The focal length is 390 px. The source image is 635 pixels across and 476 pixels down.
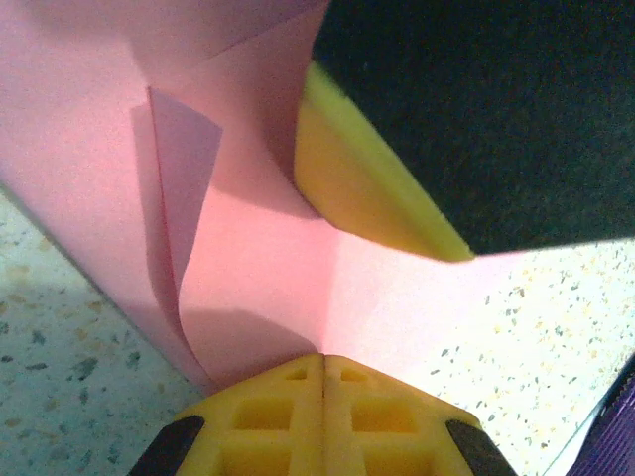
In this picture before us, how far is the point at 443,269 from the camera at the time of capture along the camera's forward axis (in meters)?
0.110

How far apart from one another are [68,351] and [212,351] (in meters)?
0.026

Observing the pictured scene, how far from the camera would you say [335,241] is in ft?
0.306

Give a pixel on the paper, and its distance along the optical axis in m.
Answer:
(260, 290), 0.086 m

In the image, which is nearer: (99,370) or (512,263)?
(99,370)

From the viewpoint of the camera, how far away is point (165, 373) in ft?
0.257

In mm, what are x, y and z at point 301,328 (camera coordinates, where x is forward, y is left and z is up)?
(91, 4, -22)

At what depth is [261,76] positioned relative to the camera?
0.081 m

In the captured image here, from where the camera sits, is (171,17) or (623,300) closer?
(171,17)

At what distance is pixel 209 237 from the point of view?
0.261 feet

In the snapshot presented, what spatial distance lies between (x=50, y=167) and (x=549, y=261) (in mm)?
143

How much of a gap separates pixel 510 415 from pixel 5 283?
0.146 meters

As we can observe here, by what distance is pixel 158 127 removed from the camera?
0.073 meters

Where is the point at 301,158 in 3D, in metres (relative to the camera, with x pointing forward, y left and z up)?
(0.070, 0.003, 0.014)

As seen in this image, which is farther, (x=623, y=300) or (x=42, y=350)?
(x=623, y=300)

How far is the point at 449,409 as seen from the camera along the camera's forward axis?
67 millimetres

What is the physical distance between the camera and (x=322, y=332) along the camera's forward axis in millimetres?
94

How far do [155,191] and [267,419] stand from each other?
4.8 cm
